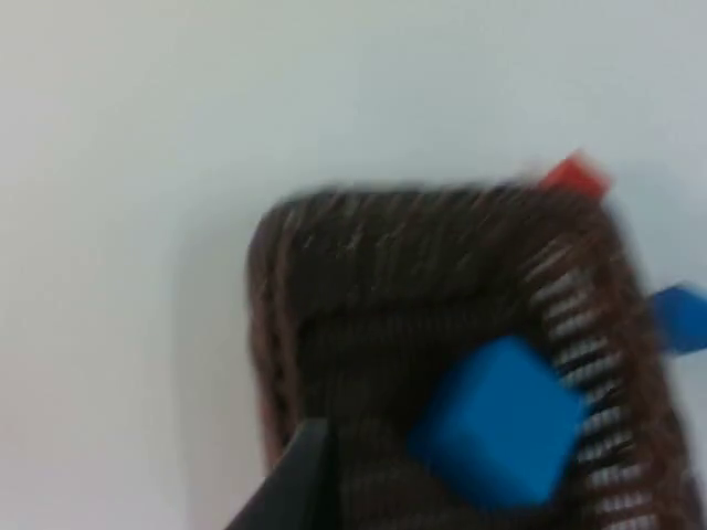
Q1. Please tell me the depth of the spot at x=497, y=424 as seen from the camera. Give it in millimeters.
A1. Roughly 287 millimetres

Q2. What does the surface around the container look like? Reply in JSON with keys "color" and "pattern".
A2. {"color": "white", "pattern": "plain"}

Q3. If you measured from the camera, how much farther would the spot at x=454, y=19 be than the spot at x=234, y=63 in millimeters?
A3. Roughly 64 millimetres

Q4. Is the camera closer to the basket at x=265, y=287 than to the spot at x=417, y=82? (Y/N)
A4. Y

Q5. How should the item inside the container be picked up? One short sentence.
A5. Reach in from above and grip it by two opposite sides, keeping clear of the container's walls.

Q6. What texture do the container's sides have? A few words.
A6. Woven, ribbed texture

